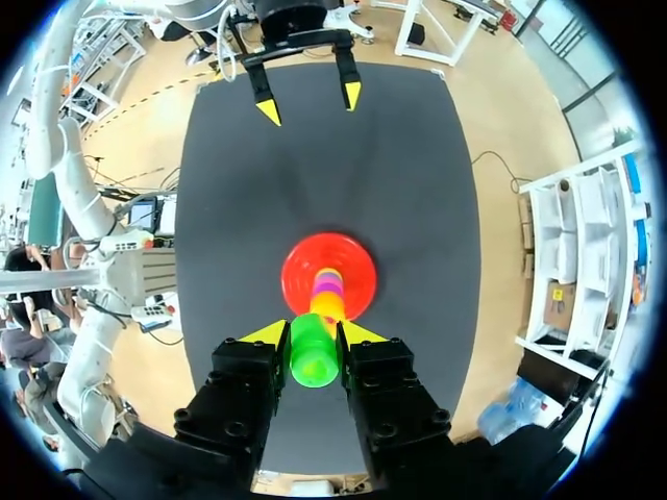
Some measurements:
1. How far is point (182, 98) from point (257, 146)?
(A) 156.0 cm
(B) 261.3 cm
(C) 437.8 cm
A
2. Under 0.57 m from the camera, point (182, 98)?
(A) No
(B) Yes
A
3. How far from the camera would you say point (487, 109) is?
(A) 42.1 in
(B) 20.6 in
A
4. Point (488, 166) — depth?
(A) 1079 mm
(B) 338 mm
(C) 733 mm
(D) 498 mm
A
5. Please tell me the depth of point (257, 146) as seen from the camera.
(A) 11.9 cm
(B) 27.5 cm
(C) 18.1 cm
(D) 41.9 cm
D
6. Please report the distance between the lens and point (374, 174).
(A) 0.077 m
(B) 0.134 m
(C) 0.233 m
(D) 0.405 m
D
